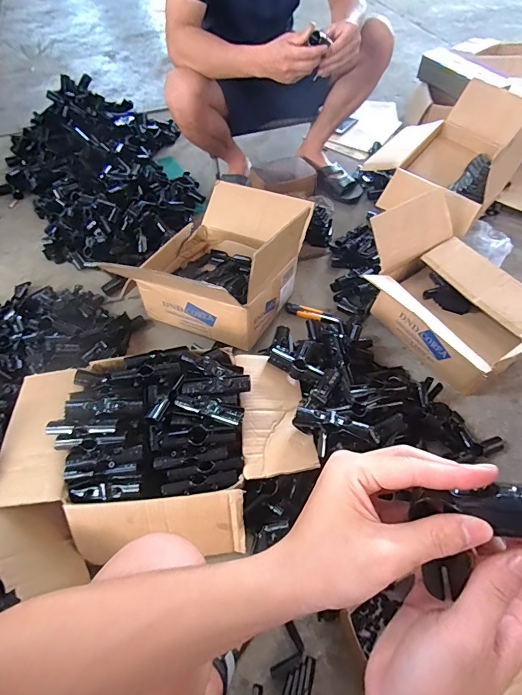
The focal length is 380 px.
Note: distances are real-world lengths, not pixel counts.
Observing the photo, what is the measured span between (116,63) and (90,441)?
7.560ft

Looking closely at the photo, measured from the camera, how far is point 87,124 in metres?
1.367

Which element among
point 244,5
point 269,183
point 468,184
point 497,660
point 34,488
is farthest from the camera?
point 269,183

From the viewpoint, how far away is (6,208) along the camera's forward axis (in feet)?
4.498

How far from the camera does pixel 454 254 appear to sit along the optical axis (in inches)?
39.70

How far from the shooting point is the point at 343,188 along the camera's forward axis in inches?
54.94

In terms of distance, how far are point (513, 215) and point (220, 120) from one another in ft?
3.436

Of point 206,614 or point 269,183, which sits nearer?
point 206,614

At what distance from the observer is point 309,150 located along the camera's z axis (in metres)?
1.397

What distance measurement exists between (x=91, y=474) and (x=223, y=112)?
1043 millimetres

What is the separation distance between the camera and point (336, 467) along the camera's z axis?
249 millimetres

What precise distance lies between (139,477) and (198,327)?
40.3cm

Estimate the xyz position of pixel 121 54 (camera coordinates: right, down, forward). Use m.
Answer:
(-0.801, -1.687, 2.188)

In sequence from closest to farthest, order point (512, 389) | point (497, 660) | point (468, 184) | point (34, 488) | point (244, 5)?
point (497, 660) → point (34, 488) → point (512, 389) → point (244, 5) → point (468, 184)

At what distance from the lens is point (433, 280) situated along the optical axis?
1.015 meters

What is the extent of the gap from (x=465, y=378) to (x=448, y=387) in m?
0.050

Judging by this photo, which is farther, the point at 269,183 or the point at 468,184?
the point at 269,183

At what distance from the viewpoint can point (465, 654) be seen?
0.668 feet

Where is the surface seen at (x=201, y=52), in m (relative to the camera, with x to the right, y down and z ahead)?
(-0.146, -0.730, 0.937)

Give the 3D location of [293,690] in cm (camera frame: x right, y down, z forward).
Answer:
(5.0, 53.1, 59.1)

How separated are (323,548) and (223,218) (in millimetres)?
1009

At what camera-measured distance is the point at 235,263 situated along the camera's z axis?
42.37 inches

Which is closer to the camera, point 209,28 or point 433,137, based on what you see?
point 209,28
